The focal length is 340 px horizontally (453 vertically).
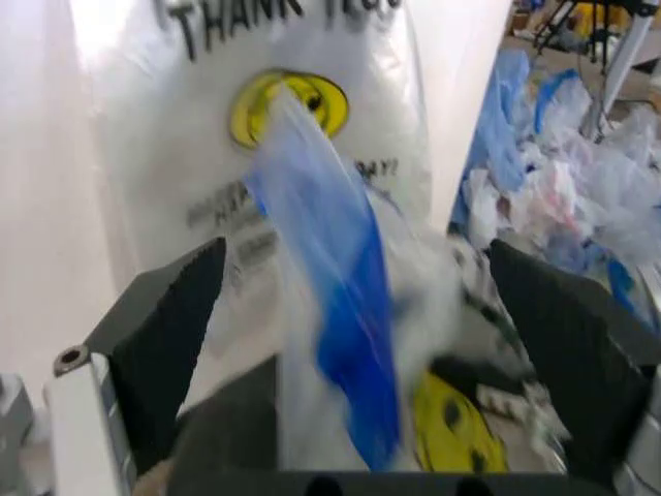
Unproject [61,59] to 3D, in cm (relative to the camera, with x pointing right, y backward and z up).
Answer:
(-19.8, -24.6, 10.7)

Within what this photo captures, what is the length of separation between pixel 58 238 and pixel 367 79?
31.3 centimetres

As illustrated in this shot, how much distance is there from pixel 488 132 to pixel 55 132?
0.891 metres

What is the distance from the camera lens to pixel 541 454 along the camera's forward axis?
19.8 centimetres

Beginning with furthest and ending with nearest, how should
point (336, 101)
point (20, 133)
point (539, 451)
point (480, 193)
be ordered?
point (480, 193), point (336, 101), point (20, 133), point (539, 451)

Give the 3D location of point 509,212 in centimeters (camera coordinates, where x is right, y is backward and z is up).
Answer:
(47.1, -86.7, 7.6)

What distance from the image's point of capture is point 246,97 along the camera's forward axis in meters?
0.322

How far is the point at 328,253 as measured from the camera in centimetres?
14.1

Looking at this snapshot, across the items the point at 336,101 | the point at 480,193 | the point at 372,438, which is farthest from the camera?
the point at 480,193

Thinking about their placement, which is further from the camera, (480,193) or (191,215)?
(480,193)

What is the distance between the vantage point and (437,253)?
176 mm

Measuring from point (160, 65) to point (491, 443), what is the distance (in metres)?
0.297

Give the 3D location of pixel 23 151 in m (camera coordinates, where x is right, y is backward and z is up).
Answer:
(-0.233, -0.253, 0.057)

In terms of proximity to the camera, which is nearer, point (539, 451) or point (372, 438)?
point (372, 438)

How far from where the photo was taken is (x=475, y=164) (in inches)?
34.65

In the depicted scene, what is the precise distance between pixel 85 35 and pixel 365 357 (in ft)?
0.773

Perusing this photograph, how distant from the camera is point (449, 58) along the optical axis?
54.3 centimetres

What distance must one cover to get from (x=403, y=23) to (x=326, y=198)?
0.270 metres

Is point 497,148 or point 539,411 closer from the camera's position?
point 539,411

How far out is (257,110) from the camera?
33.8cm

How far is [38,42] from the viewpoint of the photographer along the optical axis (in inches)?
9.24

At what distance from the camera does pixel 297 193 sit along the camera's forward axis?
156 millimetres

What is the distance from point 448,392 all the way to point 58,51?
1.103 ft
